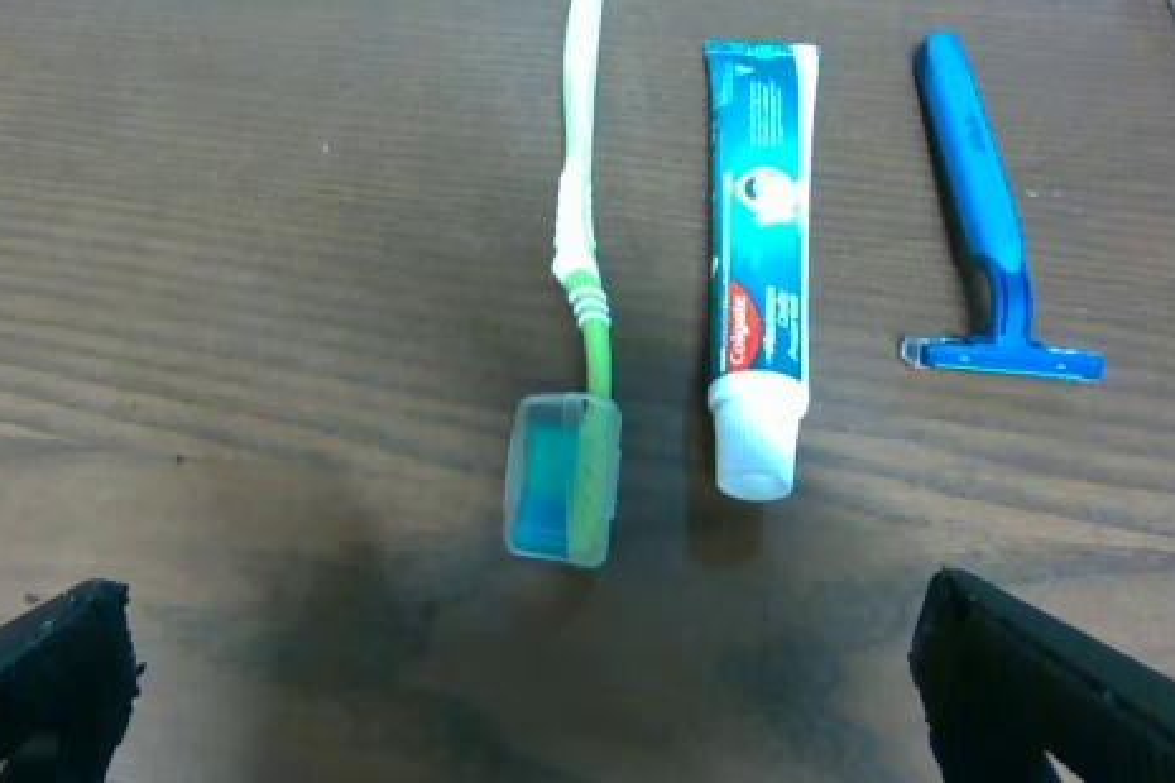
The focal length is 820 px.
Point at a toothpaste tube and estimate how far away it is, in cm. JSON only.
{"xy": [761, 74], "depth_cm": 23.3}
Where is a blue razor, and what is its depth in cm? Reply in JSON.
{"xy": [1001, 352], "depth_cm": 19.3}
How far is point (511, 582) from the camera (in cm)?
17.8
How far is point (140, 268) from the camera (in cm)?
21.8
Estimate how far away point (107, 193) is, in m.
0.23
